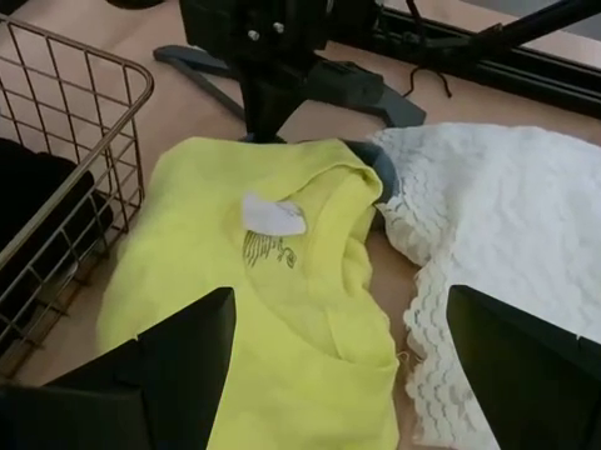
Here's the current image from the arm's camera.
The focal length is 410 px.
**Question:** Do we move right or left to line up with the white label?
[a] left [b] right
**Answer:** a

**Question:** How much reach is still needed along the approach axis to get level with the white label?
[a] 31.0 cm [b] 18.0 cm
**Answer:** b

